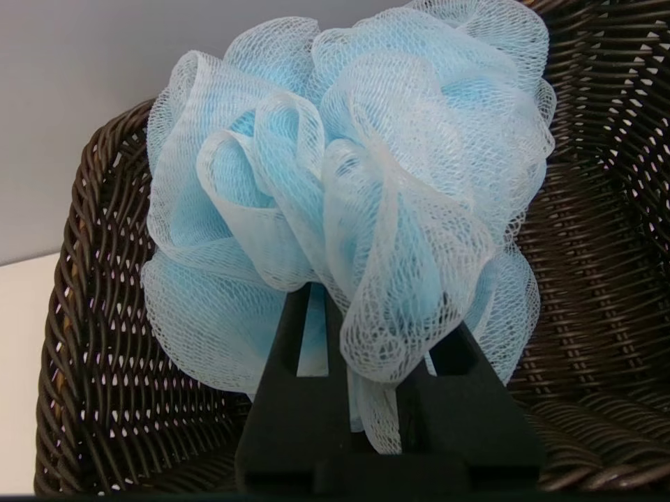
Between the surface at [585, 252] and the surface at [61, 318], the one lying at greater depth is the surface at [585, 252].
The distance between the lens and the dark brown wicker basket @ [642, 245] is 23 cm.
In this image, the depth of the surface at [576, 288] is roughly 23 cm.
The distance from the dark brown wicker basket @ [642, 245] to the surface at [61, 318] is 27 cm.
